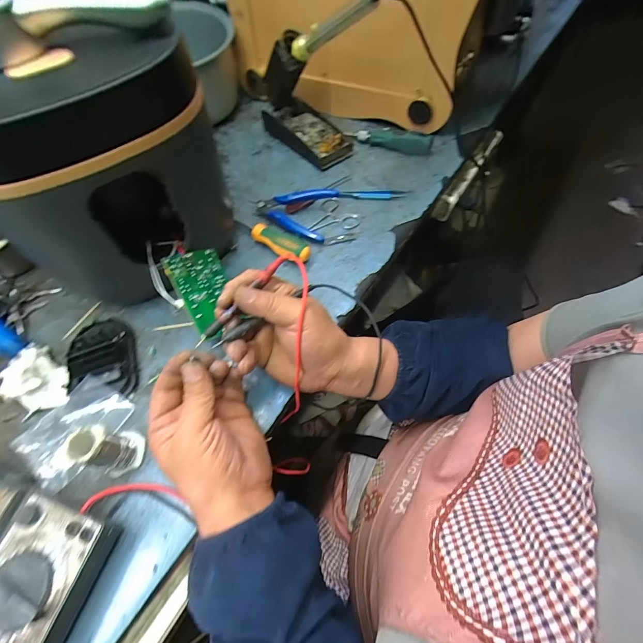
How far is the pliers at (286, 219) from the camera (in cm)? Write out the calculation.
Edges: (257, 210), (338, 192)
Physical size across the view ≈ 11.6 cm
Size in pixels = √((338 − 257)² + (210 − 192)²) = 83 px
Focal length ≈ 330 px
Distance = focal length × physical size ÷ size in pixels = 330 × 11.6 ÷ 83 = 46.1 cm
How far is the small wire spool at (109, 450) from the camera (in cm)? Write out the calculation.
Edges: (64, 442), (143, 458)
Physical size across the view ≈ 7.2 cm
Size in pixels = √((143 − 64)² + (458 − 442)²) = 81 px
Distance = focal length × physical size ÷ size in pixels = 330 × 7.2 ÷ 81 = 29.3 cm
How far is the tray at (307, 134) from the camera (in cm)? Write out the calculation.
Edges: (264, 110), (339, 163)
Physical size across the view ≈ 15.3 cm
Size in pixels = √((339 − 264)² + (163 − 110)²) = 92 px
Distance = focal length × physical size ÷ size in pixels = 330 × 15.3 ÷ 92 = 54.9 cm
